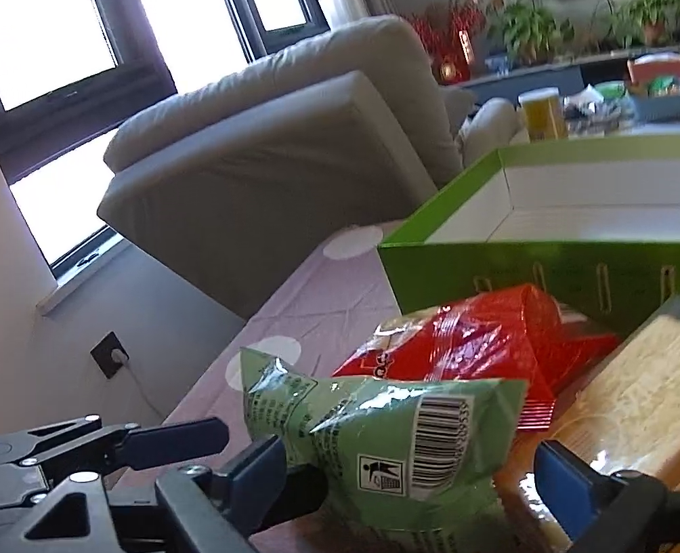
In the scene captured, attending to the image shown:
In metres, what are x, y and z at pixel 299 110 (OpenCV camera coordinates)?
(-0.054, -0.203, 0.593)

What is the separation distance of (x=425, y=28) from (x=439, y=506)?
2.512m

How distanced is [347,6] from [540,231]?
2.140 meters

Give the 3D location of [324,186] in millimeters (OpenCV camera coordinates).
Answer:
(-23, -121, 672)

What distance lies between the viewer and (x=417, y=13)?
2.362 m

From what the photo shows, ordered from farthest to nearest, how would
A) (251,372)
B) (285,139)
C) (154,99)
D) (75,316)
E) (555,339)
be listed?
1. (154,99)
2. (75,316)
3. (285,139)
4. (555,339)
5. (251,372)

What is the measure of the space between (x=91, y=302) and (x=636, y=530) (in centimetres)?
121.4

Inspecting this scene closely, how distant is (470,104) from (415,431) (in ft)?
2.789

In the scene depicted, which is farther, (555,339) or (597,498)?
(555,339)

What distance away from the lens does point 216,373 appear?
0.410 m

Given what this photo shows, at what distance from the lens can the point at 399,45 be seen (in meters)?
0.633

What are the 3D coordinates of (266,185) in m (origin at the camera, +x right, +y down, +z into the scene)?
(-0.103, -0.127, 0.690)

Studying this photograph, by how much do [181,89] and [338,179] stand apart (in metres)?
1.198

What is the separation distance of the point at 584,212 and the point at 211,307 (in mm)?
1199

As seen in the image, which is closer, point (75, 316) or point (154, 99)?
point (75, 316)

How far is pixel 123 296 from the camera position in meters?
1.173

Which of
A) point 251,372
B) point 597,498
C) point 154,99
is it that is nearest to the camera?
point 597,498

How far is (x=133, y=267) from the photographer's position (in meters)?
1.210

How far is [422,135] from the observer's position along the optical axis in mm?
701

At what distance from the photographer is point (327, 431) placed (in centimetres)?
15.7

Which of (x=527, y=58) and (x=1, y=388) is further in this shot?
(x=527, y=58)

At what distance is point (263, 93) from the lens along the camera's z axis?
676mm

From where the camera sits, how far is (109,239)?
1214 millimetres
